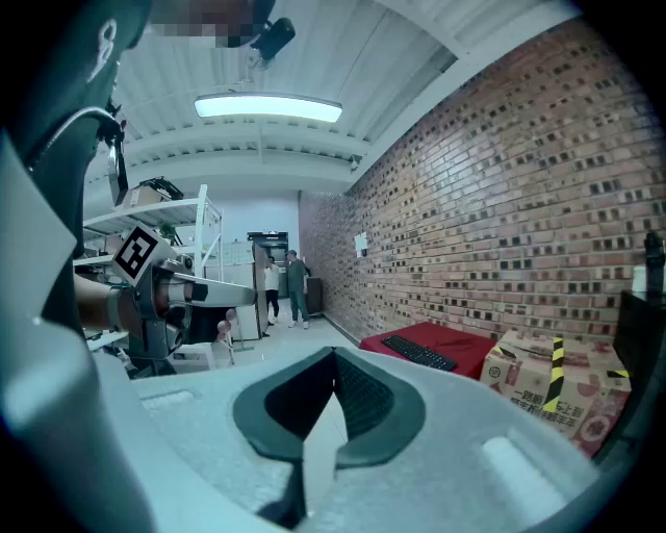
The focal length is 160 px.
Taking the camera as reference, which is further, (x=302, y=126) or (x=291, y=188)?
(x=291, y=188)

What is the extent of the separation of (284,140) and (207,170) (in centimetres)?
108.9

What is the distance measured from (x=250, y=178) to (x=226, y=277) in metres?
1.650

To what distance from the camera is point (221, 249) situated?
158.8cm

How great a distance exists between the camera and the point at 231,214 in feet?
17.523

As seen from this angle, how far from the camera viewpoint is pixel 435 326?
102.2cm

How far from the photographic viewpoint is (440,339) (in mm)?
794

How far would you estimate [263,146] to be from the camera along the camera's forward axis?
66.00 inches

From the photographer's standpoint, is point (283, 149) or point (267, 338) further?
point (267, 338)

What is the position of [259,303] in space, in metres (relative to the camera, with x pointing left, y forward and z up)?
(1.363, 2.704, -0.645)

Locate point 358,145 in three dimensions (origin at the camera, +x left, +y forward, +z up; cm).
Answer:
(-32.4, 173.8, 161.4)

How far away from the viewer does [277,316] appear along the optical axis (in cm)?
355.8

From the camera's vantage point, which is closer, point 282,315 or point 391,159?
point 391,159

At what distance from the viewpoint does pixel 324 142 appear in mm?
1577

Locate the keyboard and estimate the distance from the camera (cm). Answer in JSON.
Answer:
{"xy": [418, 354], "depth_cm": 66.2}

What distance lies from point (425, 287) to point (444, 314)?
0.265 meters

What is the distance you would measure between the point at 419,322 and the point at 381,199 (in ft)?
4.295

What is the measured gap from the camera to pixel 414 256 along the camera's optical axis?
1259mm
